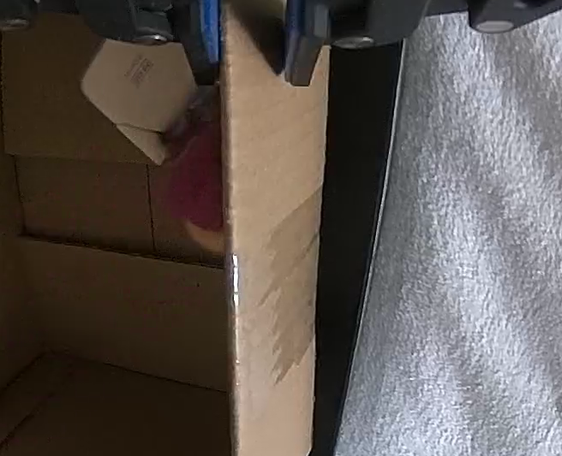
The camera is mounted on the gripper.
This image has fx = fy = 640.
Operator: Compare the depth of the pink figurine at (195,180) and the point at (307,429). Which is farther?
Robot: the point at (307,429)
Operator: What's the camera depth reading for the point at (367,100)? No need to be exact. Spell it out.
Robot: twenty-one centimetres
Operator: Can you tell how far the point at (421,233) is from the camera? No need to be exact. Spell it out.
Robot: twenty-five centimetres
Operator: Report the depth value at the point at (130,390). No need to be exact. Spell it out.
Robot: twenty-nine centimetres
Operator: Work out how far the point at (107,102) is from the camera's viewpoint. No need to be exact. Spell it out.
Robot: twenty centimetres
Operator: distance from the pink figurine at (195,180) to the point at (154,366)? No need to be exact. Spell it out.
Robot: fourteen centimetres
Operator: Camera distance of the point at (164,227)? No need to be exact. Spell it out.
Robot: twenty-seven centimetres
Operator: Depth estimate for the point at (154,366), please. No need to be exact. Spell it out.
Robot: thirty centimetres
